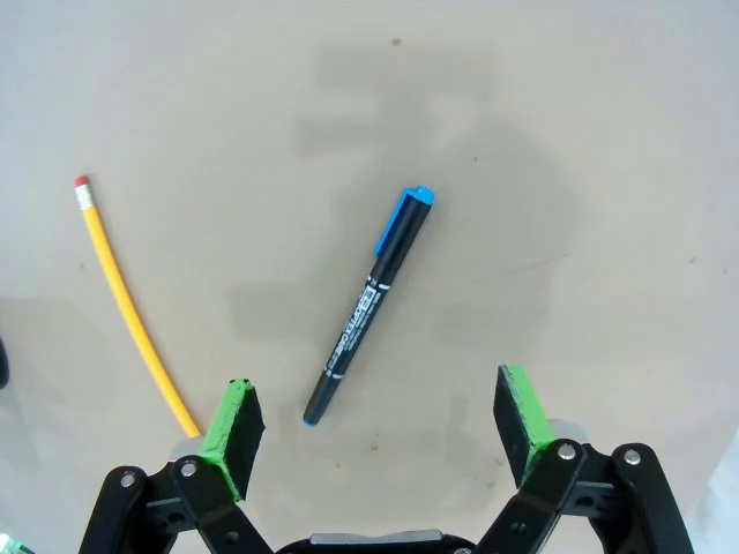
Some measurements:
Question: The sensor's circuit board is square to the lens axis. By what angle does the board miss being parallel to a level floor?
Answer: approximately 19°

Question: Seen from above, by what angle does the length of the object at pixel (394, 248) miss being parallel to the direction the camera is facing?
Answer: approximately 23°

